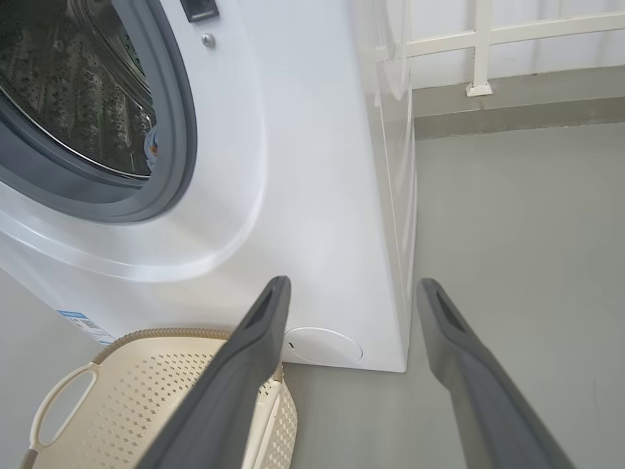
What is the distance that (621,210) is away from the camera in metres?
0.529

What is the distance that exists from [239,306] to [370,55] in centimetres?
31.5

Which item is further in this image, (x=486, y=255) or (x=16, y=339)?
(x=16, y=339)

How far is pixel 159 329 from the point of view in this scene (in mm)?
451

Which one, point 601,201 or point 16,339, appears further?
point 16,339

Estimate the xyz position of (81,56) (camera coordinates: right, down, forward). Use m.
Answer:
(-0.352, -0.271, 0.501)

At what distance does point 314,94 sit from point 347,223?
0.344 feet

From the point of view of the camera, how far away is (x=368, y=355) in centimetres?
40.8

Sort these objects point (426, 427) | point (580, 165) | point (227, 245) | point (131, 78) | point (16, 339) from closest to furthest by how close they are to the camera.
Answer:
point (227, 245) → point (426, 427) → point (131, 78) → point (580, 165) → point (16, 339)

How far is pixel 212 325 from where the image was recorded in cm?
45.1

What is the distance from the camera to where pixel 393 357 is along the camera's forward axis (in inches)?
15.66

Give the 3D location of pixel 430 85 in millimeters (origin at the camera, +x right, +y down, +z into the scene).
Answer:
(367, -466, 956)

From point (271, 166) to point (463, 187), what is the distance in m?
0.600

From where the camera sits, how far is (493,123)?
0.824m

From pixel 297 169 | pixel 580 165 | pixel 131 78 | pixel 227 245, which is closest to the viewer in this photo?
pixel 297 169

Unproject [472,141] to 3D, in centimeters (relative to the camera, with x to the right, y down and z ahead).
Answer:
(44.7, -26.0, 84.2)

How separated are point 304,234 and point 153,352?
0.337 metres

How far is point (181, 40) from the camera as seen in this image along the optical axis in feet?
0.706

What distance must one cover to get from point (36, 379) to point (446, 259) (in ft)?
2.727

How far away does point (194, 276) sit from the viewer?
37.7 cm

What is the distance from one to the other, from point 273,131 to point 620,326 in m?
0.522

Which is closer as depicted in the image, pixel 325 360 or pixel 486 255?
pixel 325 360

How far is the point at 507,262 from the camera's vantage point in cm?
52.2
